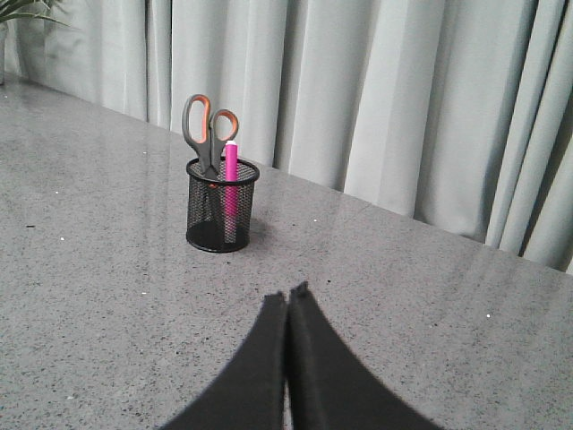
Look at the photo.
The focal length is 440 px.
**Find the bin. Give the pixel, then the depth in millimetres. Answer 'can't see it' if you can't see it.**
x=222, y=209, 528mm

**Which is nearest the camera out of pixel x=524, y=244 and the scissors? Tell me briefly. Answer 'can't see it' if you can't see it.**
The nearer to the camera, of pixel x=524, y=244 and the scissors, is the scissors.

